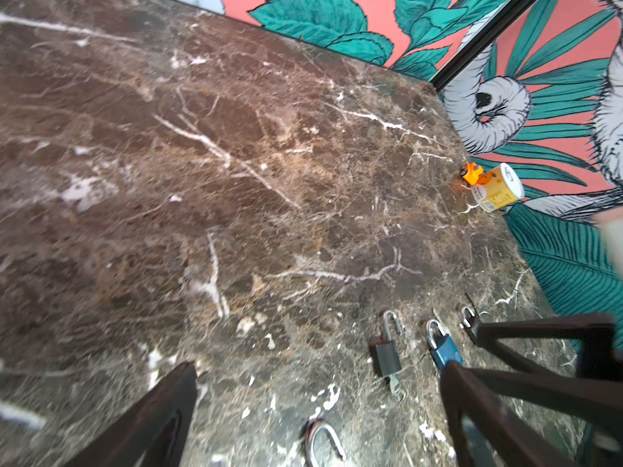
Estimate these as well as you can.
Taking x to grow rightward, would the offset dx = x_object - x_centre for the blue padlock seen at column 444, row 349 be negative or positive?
positive

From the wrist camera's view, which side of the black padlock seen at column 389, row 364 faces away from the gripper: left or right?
right

